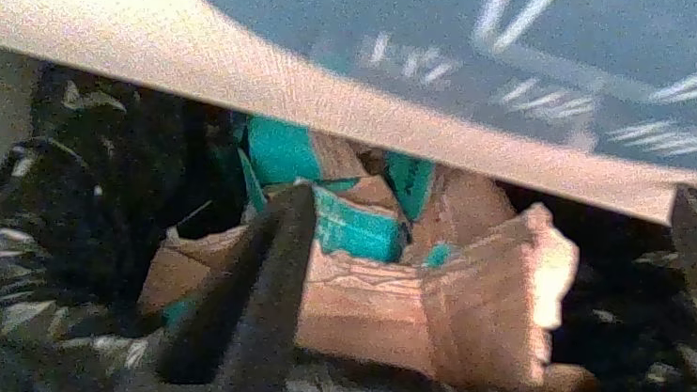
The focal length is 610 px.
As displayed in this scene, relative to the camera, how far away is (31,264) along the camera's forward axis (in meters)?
0.232

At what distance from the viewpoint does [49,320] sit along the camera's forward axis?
8.63 inches

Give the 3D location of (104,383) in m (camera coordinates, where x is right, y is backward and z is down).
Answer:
(-0.082, -0.219, 0.064)

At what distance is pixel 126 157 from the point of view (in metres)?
0.292

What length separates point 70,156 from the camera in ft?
0.868

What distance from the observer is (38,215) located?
0.245 metres

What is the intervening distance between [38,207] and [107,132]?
0.168ft

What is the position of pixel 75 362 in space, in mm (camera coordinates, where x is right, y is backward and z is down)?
(-90, -217, 56)

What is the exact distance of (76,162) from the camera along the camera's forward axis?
26.4 centimetres

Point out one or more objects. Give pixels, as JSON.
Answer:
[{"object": "blue sticker", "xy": [594, 4]}, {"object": "cardboard scraps", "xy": [443, 305]}]

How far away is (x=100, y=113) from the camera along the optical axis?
28.7 cm

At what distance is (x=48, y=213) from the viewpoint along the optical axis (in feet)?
0.811
